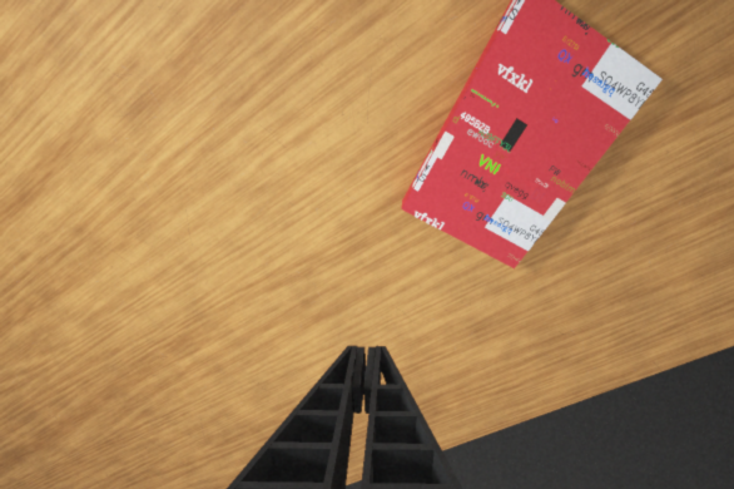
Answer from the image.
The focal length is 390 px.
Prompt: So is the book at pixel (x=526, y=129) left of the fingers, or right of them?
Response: right

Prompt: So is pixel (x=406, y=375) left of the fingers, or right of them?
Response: right

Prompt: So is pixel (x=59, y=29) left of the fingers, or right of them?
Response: left

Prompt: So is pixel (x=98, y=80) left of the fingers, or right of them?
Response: left

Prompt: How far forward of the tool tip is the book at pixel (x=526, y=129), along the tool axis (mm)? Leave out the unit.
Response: 280

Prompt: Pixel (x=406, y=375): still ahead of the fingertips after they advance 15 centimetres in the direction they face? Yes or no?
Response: Yes.

